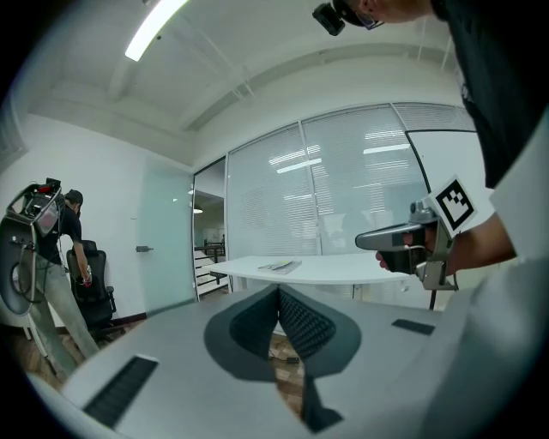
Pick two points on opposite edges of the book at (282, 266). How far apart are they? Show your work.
True size ≈ 24.0 cm
Edges: (258, 268), (298, 266)
Apparent size = √((298 - 258)² + (268 - 266)²) = 40 px
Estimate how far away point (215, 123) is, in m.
1.951
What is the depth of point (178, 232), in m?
1.771
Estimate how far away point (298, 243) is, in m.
1.176
